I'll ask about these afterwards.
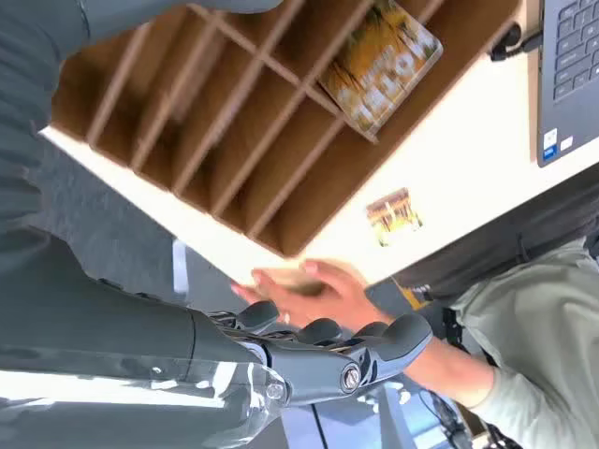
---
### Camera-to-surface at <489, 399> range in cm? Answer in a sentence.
Along the camera's viewing axis, the surface at <489, 399> is 63.9 centimetres out.

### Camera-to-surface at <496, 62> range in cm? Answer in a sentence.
The distance from the camera to the surface at <496, 62> is 41.0 centimetres.

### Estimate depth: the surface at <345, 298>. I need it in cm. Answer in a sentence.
The distance between the lens and the surface at <345, 298> is 58.0 centimetres.

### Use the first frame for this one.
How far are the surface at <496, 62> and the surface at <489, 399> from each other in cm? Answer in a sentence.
The Euclidean distance from the surface at <496, 62> to the surface at <489, 399> measures 50.7 centimetres.

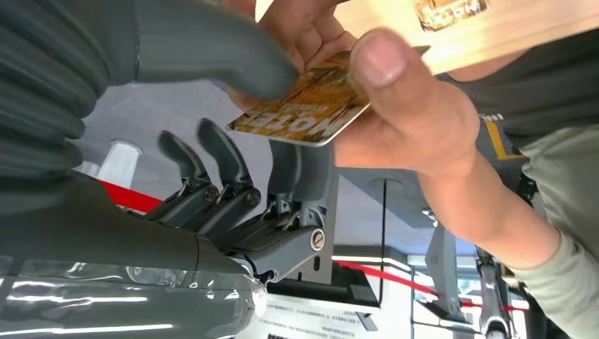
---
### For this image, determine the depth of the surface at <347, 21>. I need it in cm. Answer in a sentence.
The surface at <347, 21> sits 34.5 centimetres from the camera.

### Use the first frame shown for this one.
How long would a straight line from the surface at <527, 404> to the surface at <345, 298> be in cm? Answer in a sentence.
The real-world distance between the surface at <527, 404> and the surface at <345, 298> is approximately 34.8 centimetres.

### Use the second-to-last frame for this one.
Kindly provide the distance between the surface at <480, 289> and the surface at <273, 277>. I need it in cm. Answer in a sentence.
Measured point to point, the surface at <480, 289> and the surface at <273, 277> are 54.9 centimetres apart.

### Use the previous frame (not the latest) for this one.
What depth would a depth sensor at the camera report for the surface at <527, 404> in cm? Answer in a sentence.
Along the camera's viewing axis, the surface at <527, 404> is 63.2 centimetres out.

